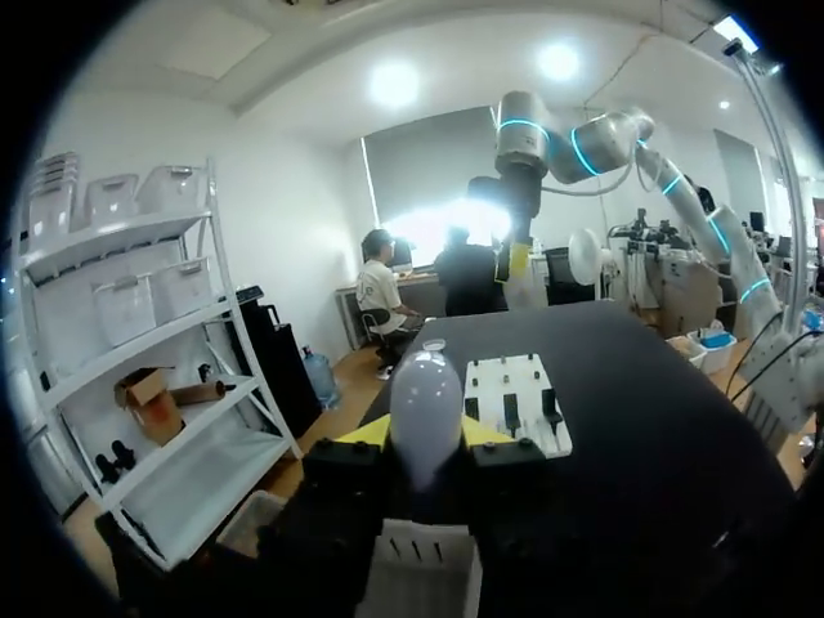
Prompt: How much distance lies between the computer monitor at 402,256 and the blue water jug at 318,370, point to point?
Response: About 1556 mm.

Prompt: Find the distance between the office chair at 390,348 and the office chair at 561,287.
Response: Approximately 1404 mm.

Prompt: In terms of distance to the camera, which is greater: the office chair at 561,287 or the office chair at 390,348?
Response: the office chair at 390,348

